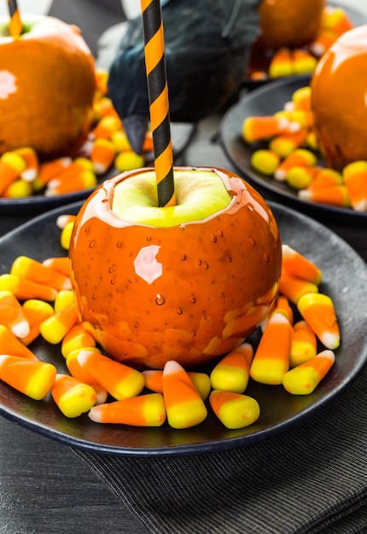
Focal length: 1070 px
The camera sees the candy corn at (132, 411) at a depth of 337 mm.
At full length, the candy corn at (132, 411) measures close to 24 mm.
